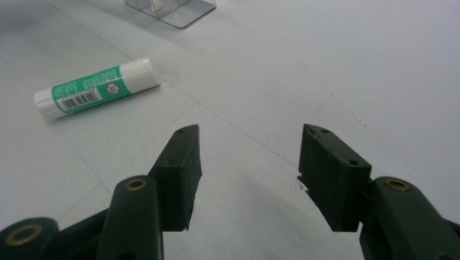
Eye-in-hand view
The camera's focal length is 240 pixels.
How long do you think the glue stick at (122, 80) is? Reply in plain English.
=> I'd put the glue stick at (122, 80) at 3.7 inches.
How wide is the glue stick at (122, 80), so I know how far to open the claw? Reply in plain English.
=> I'd estimate 0.9 inches.
